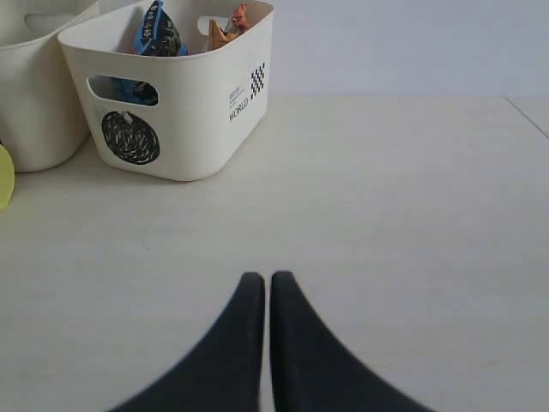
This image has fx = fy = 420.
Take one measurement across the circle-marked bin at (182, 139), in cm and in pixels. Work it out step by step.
Actual span ≈ 23.0 cm
Edge pixels: (77, 90), (267, 90)
Apparent span = 267 − 77 = 190 px
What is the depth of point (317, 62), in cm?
63.6
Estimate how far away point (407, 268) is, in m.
0.365
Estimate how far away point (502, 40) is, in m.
0.607
